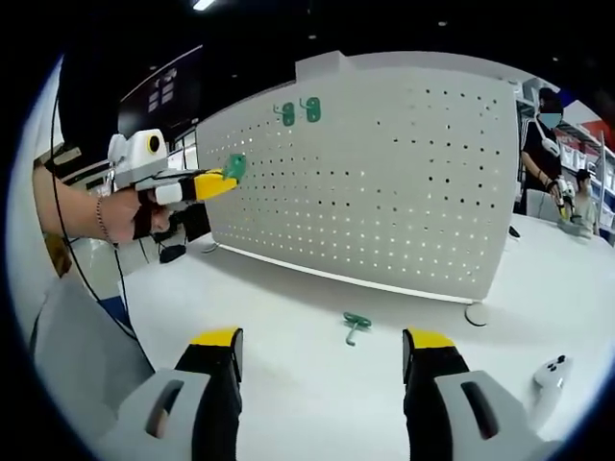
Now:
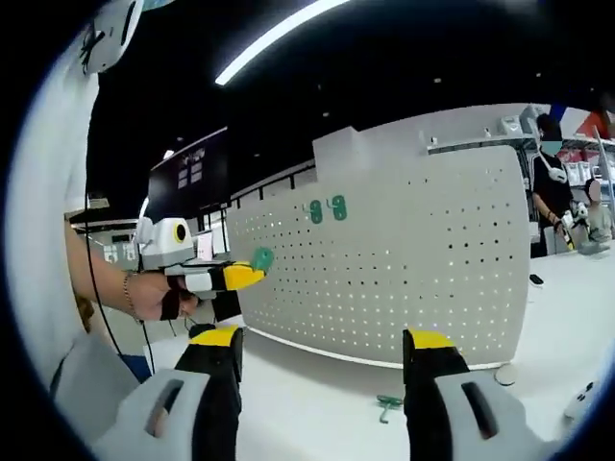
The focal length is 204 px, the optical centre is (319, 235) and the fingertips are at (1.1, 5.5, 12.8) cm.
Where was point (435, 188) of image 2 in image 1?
[421, 108]
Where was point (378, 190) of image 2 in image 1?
[356, 95]
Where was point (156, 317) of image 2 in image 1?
[129, 236]
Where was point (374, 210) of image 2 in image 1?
[351, 116]
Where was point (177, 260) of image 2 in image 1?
[149, 174]
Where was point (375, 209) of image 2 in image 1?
[352, 115]
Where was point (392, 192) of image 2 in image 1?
[372, 101]
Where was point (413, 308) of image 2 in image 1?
[385, 235]
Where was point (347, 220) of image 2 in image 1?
[320, 122]
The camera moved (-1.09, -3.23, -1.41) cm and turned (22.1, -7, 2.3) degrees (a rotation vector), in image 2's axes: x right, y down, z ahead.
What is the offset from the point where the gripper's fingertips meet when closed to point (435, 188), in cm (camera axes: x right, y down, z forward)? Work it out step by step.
In image 1: (421, 108)
Lens distortion: too large to triangulate
Estimated depth: about 26.5 cm
Right of the camera: about 17.6 cm
Down from the camera: about -7.1 cm
Offset = (right, down, depth) - fingertips = (17.6, -7.1, 26.5) - (1.1, 5.5, 12.8) = (16.5, -12.6, 13.7) cm
If I closed now, would that point be between the fingertips? no
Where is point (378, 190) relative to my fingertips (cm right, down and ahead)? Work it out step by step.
In image 1: (356, 95)
Lens distortion: too large to triangulate
Estimated depth: about 31.9 cm
Right of the camera: about 9.7 cm
Down from the camera: about -7.4 cm
Offset = (right, down, depth) - fingertips = (9.7, -7.4, 31.9) - (1.1, 5.5, 12.8) = (8.6, -12.9, 19.1) cm
If I closed now, would that point be between the fingertips? no
